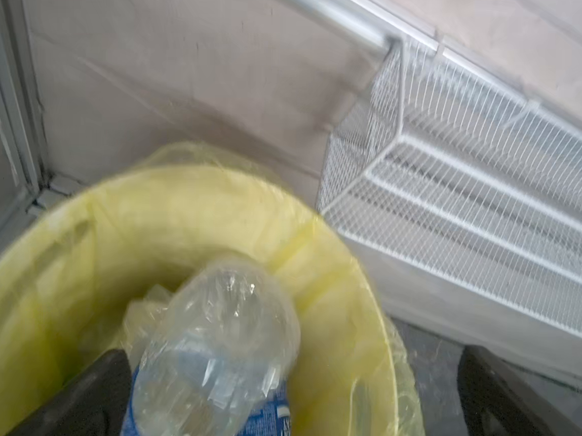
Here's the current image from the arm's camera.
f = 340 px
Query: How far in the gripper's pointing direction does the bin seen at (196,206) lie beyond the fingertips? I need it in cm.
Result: Approx. 19.6 cm.
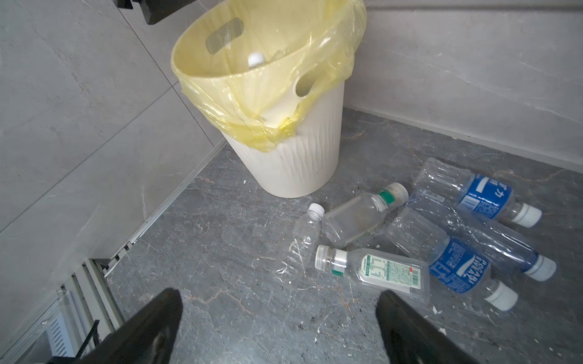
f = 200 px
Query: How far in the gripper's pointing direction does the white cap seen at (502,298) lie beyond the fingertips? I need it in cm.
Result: Approx. 10.9 cm.
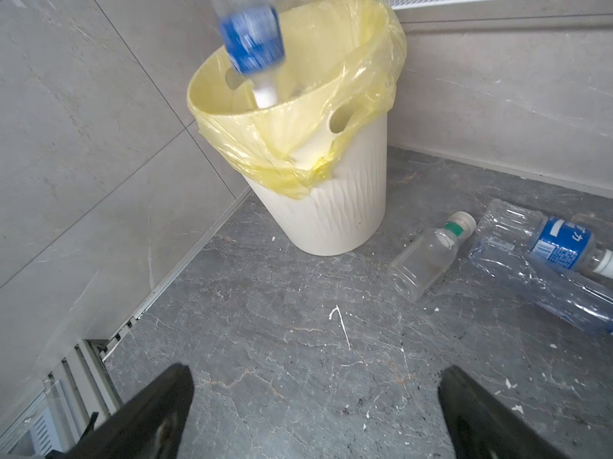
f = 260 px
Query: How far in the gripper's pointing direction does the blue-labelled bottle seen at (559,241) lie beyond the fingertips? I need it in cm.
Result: Approx. 22.9 cm.
